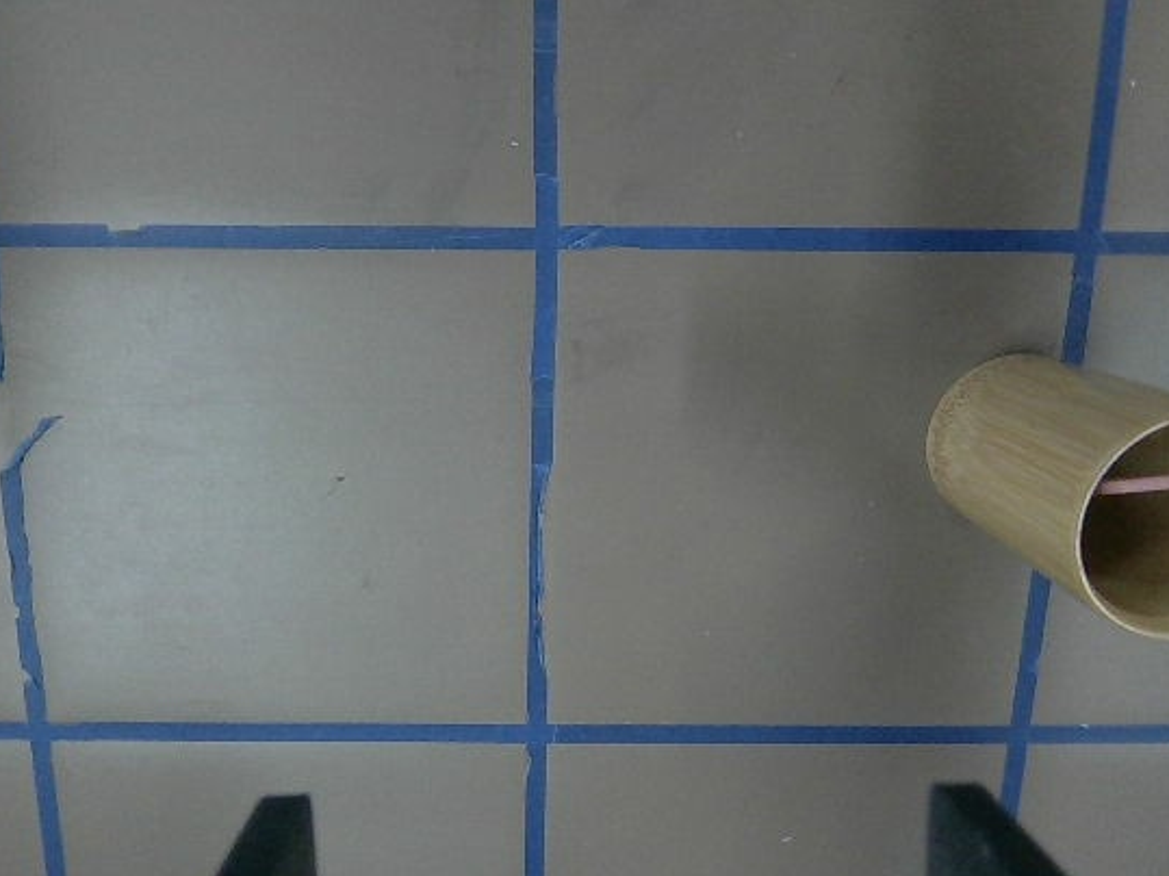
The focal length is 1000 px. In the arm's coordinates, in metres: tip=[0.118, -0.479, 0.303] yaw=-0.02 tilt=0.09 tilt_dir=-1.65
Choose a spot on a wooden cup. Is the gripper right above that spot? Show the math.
Wooden cup: pixel (1029, 430)
Going straight down, the gripper lands at: (571, 456)
Gap right in the picture ≈ 0.171 m
Gap up in the picture ≈ 0.023 m
Picture right, in the arm's axes = (cos(yaw), sin(yaw)) = (cos(-0.02), sin(-0.02)) = (1.000, -0.020)
Picture up, in the arm's axes = (-sin(yaw), cos(yaw)) = (0.020, 1.000)
Move = gap right × picture right + gap up × picture up = 0.171 × (1.000, -0.020) + 0.023 × (0.020, 1.000) = (0.171, 0.020) m
New position = tip + move = (0.118, -0.479) + (0.171, 0.020) = (0.289, -0.459) m
Distance to move = √(0.171² + 0.020²) = 0.172 m
Lined up (within 0.02 m)? 0.172 ≥ 0.02, so no
